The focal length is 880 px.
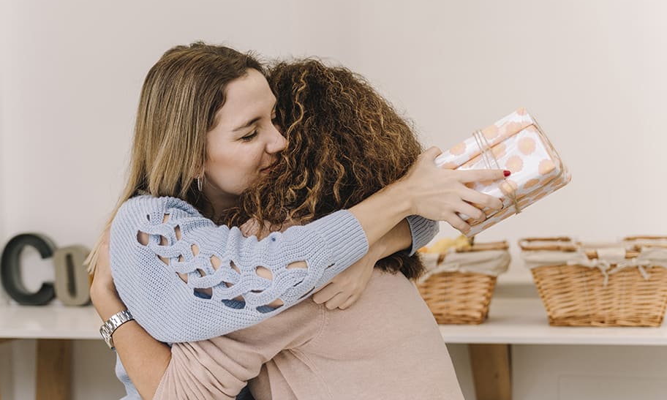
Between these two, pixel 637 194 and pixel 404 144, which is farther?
pixel 637 194

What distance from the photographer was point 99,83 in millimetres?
2745

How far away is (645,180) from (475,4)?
67 cm

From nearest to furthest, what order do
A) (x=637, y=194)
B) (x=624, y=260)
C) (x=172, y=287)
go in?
1. (x=172, y=287)
2. (x=624, y=260)
3. (x=637, y=194)

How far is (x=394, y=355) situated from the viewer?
1.12 metres

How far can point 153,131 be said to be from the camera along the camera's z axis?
3.97ft

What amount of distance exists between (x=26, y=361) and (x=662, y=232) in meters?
1.98

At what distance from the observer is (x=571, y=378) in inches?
96.4

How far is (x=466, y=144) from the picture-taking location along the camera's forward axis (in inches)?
44.5

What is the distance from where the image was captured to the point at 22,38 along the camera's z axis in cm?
280

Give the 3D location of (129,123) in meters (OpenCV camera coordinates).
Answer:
(-0.63, -0.23, 2.72)

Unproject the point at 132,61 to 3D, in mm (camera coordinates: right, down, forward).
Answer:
(-618, -424, 2724)

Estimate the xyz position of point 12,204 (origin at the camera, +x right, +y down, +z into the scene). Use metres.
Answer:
(-1.03, 0.01, 2.82)

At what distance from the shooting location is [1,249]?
9.21 ft

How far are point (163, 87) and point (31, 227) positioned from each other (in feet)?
5.86

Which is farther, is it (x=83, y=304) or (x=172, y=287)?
(x=83, y=304)

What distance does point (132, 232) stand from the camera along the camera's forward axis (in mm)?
1109

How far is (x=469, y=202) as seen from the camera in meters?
1.10

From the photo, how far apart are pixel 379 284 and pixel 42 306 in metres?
1.85

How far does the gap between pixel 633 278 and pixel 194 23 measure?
1463 mm

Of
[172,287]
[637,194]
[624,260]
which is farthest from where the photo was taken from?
[637,194]

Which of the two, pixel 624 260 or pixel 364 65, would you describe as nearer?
pixel 624 260

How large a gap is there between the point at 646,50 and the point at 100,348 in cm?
185
